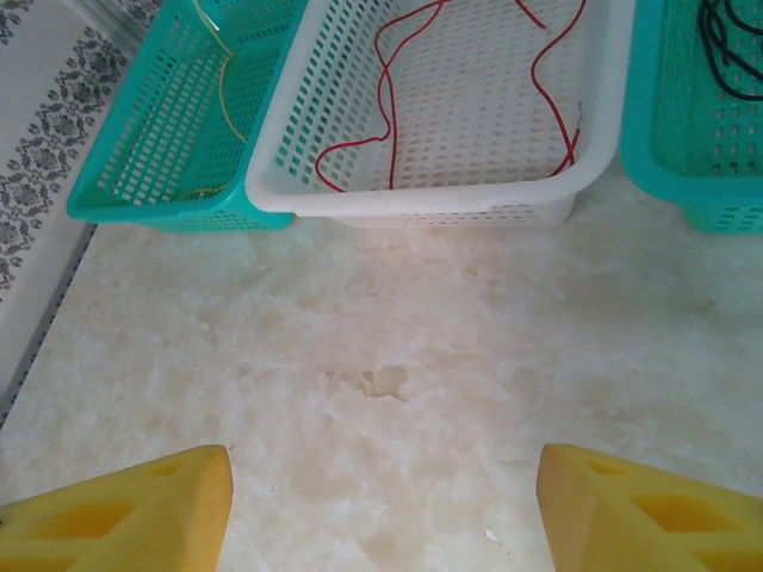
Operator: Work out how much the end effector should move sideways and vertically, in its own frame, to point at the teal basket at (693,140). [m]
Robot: 0.214 metres to the right, then 0.027 metres up
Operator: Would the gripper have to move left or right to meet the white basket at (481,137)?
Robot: right
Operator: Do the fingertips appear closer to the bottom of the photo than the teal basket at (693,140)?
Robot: yes
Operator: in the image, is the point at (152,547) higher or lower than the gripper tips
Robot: lower
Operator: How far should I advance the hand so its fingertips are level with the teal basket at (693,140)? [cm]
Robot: roughly 26.2 centimetres
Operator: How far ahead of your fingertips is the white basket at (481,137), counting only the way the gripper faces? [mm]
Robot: roughly 351 millimetres
